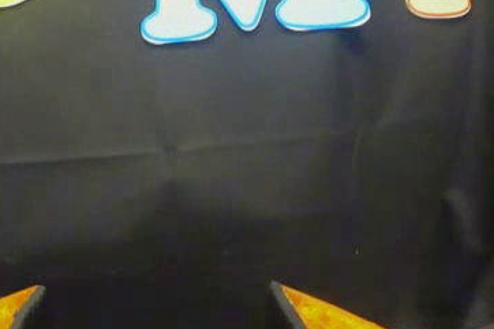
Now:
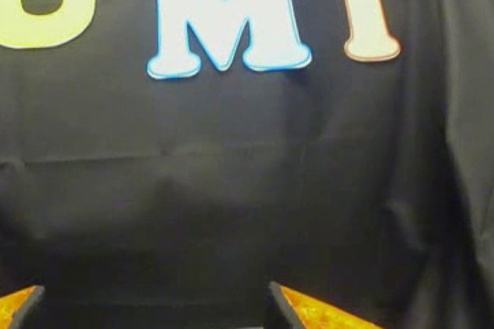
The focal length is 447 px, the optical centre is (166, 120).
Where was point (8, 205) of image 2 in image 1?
out of view
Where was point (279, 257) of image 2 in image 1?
[319, 278]
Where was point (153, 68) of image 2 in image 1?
[150, 30]
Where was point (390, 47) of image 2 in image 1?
[461, 2]
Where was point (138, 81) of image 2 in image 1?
[130, 48]
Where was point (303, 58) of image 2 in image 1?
[359, 12]
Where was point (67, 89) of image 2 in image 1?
[31, 64]
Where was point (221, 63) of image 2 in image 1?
[246, 20]
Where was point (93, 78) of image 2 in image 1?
[68, 47]
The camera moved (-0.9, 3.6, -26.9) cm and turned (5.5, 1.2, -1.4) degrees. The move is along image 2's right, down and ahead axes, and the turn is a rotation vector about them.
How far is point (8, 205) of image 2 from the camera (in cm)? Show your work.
In image 1: out of view, so can't triangulate
Depth ≈ 91.8 cm
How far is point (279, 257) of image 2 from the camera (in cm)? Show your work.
In image 1: (319, 278)
Lens distortion: too large to triangulate
Depth ≈ 95.5 cm
